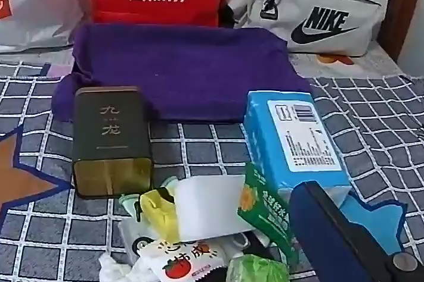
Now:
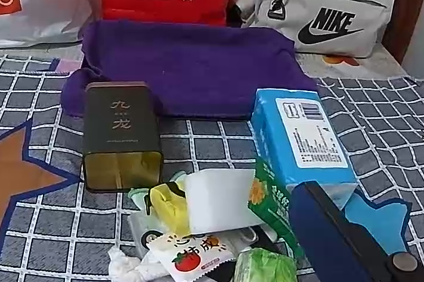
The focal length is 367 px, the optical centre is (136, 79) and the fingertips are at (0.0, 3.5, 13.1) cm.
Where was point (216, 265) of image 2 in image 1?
[207, 271]
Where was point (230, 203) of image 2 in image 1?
[219, 210]
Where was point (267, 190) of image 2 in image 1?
[257, 196]
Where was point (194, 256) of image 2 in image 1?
[184, 263]
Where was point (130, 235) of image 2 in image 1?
[121, 242]
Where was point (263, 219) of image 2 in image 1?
[254, 225]
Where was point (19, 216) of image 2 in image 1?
[10, 223]
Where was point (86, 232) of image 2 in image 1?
[77, 239]
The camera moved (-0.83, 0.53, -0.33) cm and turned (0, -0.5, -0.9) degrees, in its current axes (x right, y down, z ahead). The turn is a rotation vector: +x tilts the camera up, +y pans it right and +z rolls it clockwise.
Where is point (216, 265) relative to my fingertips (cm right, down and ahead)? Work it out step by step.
In image 1: (207, 271)
Lens distortion: too large to triangulate
Depth by eye ≈ 27.3 cm
Right of the camera ≈ 6.7 cm
Down from the camera ≈ 15.5 cm
Offset = (right, down, depth) − fingertips = (6.7, 15.5, 27.3) − (0.0, 3.5, 13.1) = (6.7, 12.0, 14.2) cm
Between the fingers? no
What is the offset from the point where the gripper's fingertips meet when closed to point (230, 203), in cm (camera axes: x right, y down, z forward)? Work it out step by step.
In image 1: (219, 210)
Lens distortion: noticeable, but triangulation still works here
With the camera's turn undone = (219, 210) rotated by (0, 0.5, 0.9) degrees = (220, 212)
Parallax in x = 220 − 230 = -10 px
Pixels from centre = 220 − 136 = 84 px
Depth = (focal length × move right − pixels from centre × move ahead) ÷ parallax = (367 × (-0.83) − 84 × (-0.33)) ÷ (-10) = (-304.61 − (-27.72)) ÷ (-10) = -276.89 ÷ (-10) = 27.7 cm
Right of the camera ≈ 7.6 cm
Down from the camera ≈ 10.0 cm
Offset = (right, down, depth) − fingertips = (7.6, 10.0, 27.7) − (0.0, 3.5, 13.1) = (7.6, 6.5, 14.6) cm
Between the fingers? no
